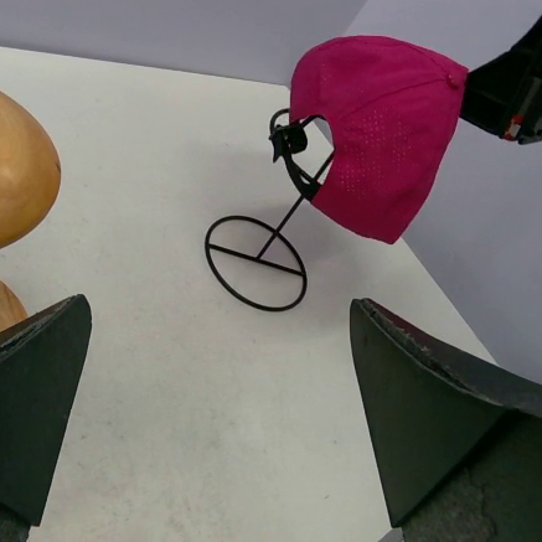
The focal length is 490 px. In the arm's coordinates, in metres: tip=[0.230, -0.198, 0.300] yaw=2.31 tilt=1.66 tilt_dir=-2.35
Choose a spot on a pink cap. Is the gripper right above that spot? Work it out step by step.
Pink cap: at (387, 94)
Where the gripper would land: (31, 534)
Error right in the image: about 0.138 m
Error up in the image: about 0.270 m
Image right, in the arm's axes = (cos(yaw), sin(yaw)) = (cos(2.31), sin(2.31)) = (-0.674, 0.739)
Image up, in the arm's axes = (-sin(yaw), cos(yaw)) = (-0.739, -0.674)
Move = error right * image right + error up * image up = 0.138 * (-0.674, 0.739) + 0.270 * (-0.739, -0.674) = (-0.293, -0.080) m
Target = tip + move = (0.230, -0.198) + (-0.293, -0.080) = (-0.063, -0.278) m
Distance to move = sqrt((-0.293)^2 + (-0.080)^2) = 0.304 m
Lined up (within 0.02 m)? 0.304 >= 0.02, so no
